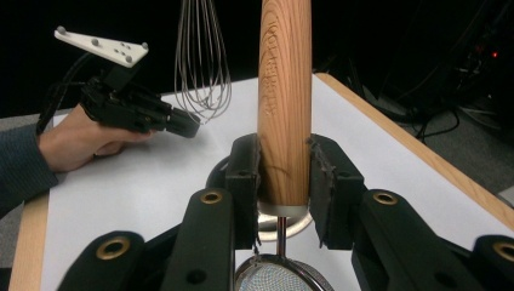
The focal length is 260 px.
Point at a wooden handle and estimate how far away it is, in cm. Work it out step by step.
Position in the image: (284, 55)
Endpoints: (258, 108), (310, 108)
Apparent span = 310 - 258 = 52 px
Physical span ≈ 2.1 cm
Depth = focal length × physical span / apparent span = 260 × 2.1 / 52 = 10.5 cm
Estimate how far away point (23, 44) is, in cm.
96.4
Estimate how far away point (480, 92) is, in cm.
165.2
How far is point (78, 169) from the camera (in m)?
0.35
